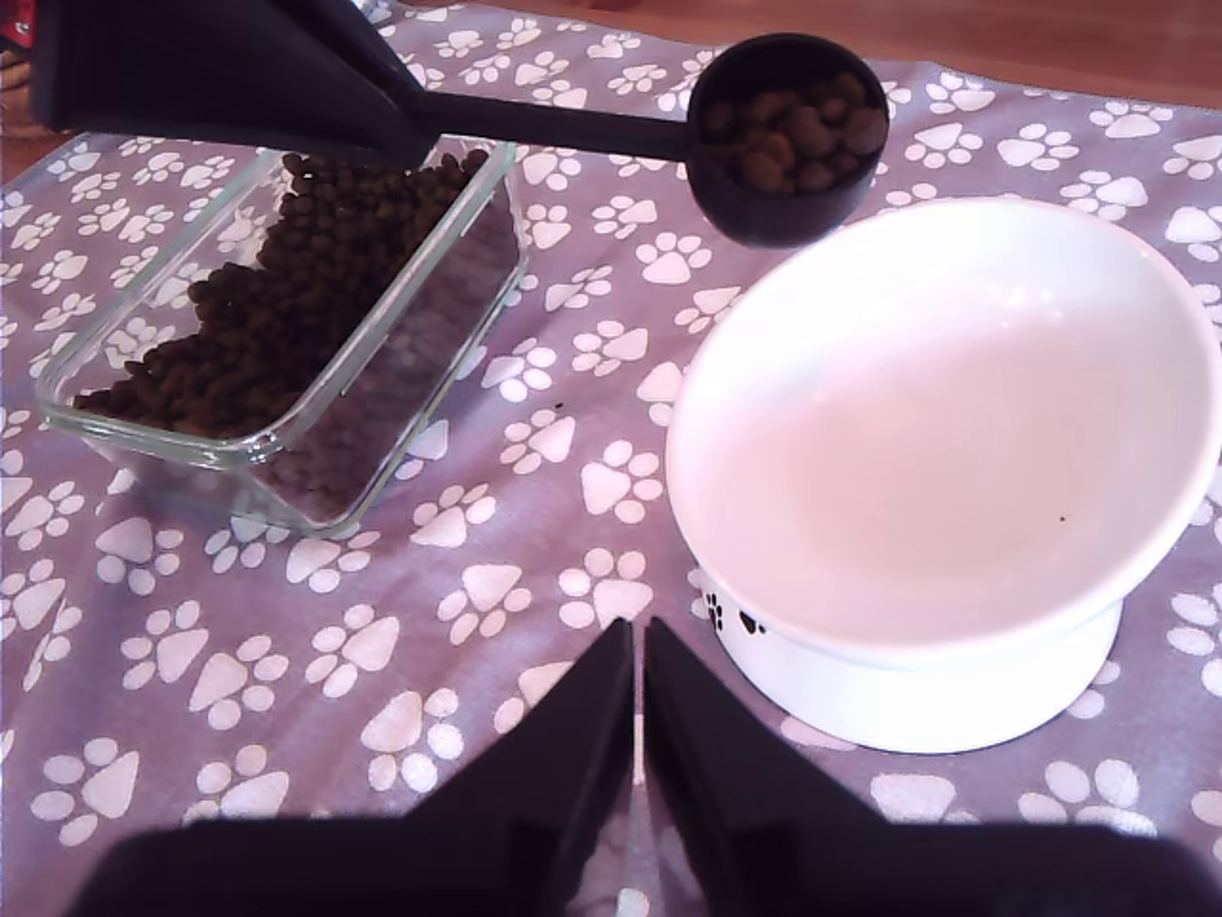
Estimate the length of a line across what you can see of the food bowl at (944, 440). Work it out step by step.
Physical size ≈ 15.0 cm
Edge pixels: (781, 705), (1077, 215)
Apparent size = √((1077 - 781)² + (705 - 215)²) = 572 px
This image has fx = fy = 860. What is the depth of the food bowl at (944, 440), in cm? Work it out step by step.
Depth = focal length · physical size / apparent size = 860 · 15.0 / 572 = 22.6 cm
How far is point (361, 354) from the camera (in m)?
0.285
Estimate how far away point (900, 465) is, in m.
0.237
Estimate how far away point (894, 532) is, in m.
0.225
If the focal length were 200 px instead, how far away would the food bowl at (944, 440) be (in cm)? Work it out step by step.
Depth = focal length · physical size / apparent size = 200 · 15.0 / 572 = 5.2 cm
